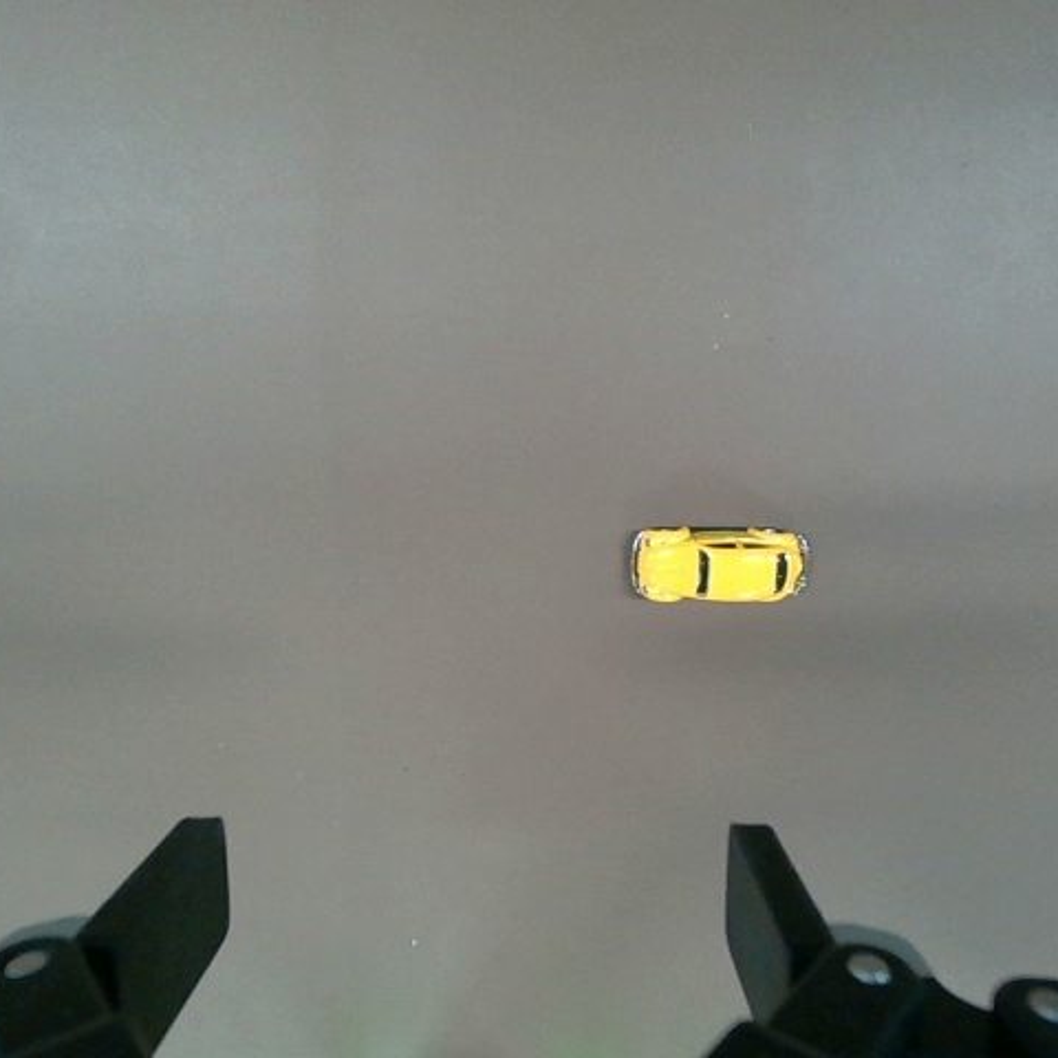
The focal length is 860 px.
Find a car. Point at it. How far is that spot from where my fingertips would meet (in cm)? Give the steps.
Where the fingertips would meet: at (484, 843), depth ~ 16.4 cm
Car: at (759, 563), depth ~ 52.8 cm
Ahead = object depth - fingertip depth = 52.8 - 16.4 = 36.4 cm
Right of the fingertips ~ 14.6 cm
Down from the fingertips ~ -4.1 cm
Straight-line distance = sqrt(ahead**2 + right**2 + down**2) = sqrt(36.4**2 + 14.6**2 + (-4.1)**2) = 39.4 cm
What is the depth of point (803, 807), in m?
0.608
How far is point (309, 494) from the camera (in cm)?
54.7
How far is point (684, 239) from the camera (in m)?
0.516
